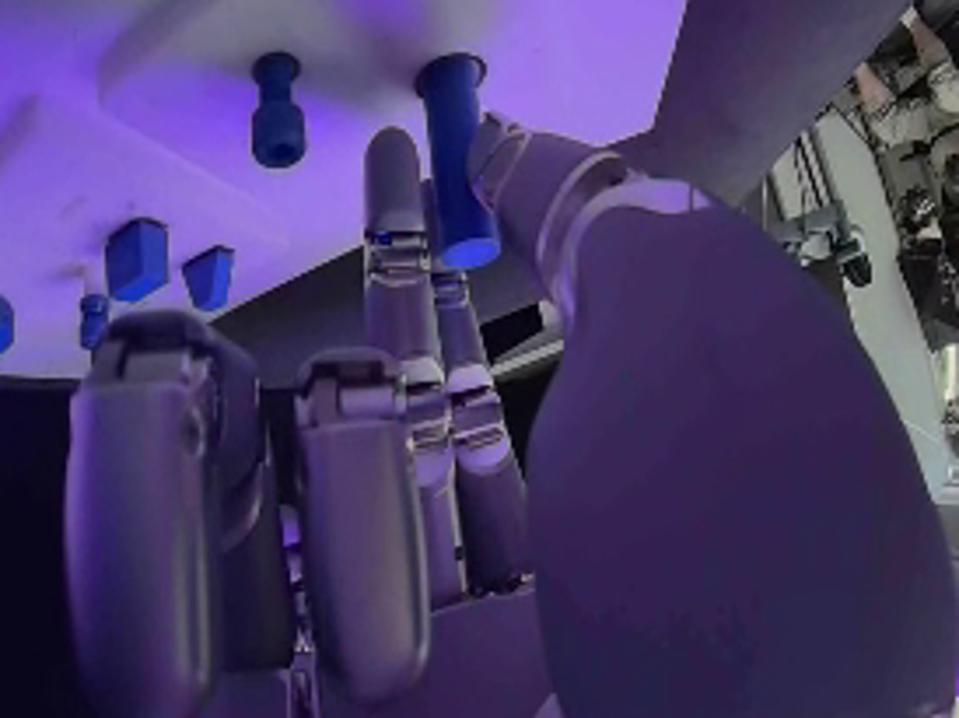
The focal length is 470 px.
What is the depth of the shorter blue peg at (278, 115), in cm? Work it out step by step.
Physical size: about 2.2 cm
Endpoints: (278, 54), (278, 169)
Size in pixels = 169 - 54 = 115 px
Distance = focal length * physical size / size in pixels = 470 * 2.2 / 115 = 9.0 cm
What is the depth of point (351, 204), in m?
0.180
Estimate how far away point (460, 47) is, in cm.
12.0
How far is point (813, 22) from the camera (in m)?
0.189
